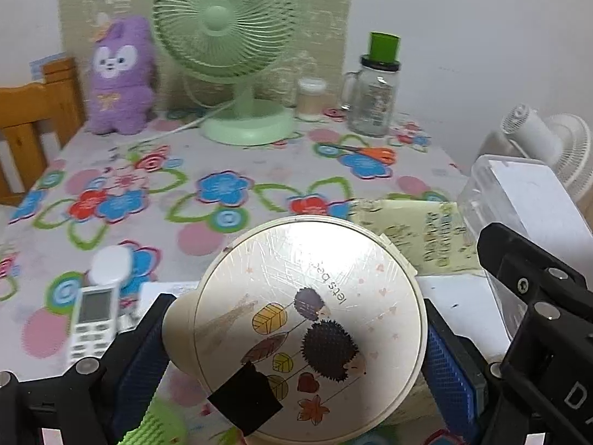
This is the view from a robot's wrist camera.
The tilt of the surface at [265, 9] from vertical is 1°.
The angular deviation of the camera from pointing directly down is 50°.
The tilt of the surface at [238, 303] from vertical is 55°.
